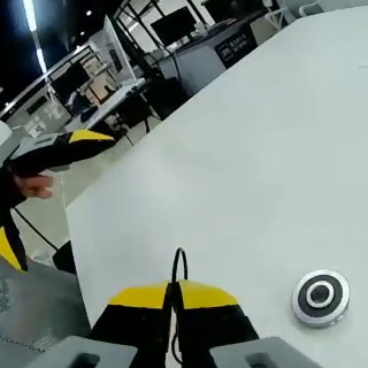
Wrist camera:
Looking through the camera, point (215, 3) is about 269.7 cm away.
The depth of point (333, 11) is 64.5 cm.
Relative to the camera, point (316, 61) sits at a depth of 41.6 cm.
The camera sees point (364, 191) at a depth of 17.9 cm.
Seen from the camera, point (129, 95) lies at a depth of 68.7 cm.
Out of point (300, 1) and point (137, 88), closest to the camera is point (137, 88).
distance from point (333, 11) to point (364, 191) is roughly 93.2 cm
